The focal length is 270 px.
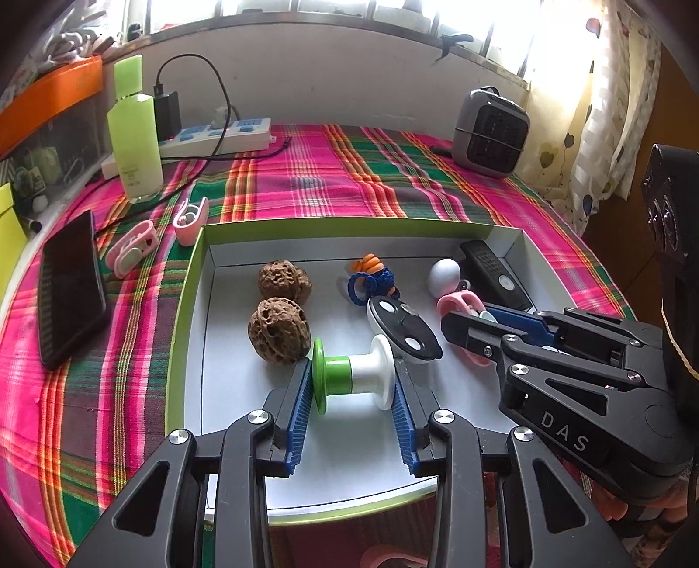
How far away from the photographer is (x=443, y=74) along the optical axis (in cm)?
39.5

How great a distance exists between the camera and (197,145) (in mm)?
255

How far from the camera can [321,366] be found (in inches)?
3.96

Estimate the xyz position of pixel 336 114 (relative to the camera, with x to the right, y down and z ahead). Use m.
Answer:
(-0.026, -0.357, 0.438)

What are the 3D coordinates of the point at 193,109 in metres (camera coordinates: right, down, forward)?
(-0.288, -0.346, 0.344)

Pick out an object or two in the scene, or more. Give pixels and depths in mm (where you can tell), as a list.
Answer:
- black disc (404,326): 132 mm
- small heater (489,131): 295 mm
- black phone (70,284)
- green-rimmed white box (188,306): 112 mm
- green bottle (133,136)
- power strip (214,138): 257 mm

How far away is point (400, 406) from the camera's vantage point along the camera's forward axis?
0.087 meters

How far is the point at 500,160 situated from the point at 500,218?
0.484 feet

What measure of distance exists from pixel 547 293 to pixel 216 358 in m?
0.231

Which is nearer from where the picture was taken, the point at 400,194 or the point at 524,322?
the point at 524,322

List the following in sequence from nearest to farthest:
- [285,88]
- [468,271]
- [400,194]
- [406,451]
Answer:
[406,451] < [468,271] < [400,194] < [285,88]

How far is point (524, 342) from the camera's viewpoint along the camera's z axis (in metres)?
0.106

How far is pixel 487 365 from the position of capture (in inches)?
5.74

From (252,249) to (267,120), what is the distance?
0.874ft

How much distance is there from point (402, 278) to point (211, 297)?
0.123 m

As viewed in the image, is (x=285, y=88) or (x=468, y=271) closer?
(x=468, y=271)

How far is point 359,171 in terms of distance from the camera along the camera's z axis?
0.281 meters

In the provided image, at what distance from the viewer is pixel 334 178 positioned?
0.258 metres
